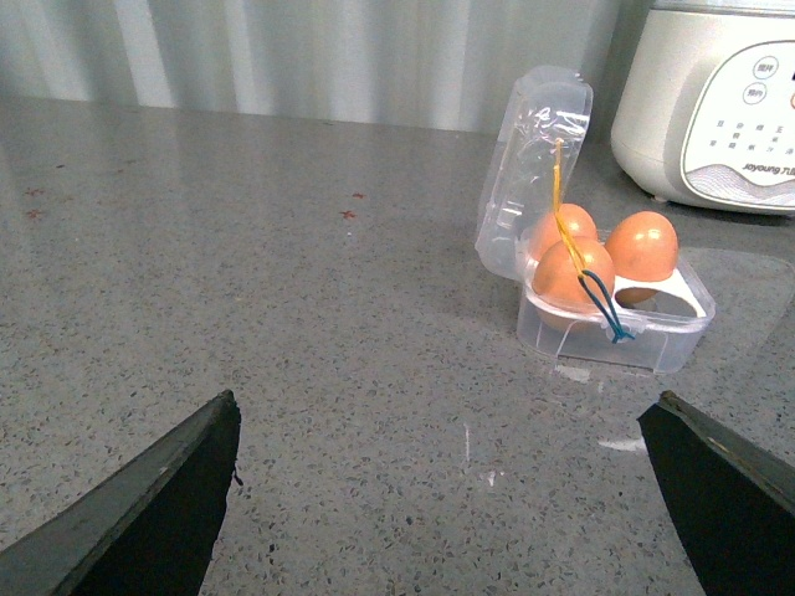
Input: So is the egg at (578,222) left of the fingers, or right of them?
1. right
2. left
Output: 1
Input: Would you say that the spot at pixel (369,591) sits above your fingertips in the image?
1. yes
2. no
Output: 2
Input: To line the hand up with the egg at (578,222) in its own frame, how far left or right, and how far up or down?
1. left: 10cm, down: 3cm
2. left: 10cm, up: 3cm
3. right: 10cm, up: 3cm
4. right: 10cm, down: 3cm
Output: 4
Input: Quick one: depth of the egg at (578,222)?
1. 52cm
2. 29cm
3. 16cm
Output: 2
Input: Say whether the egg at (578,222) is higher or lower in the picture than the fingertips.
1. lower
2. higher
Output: 2
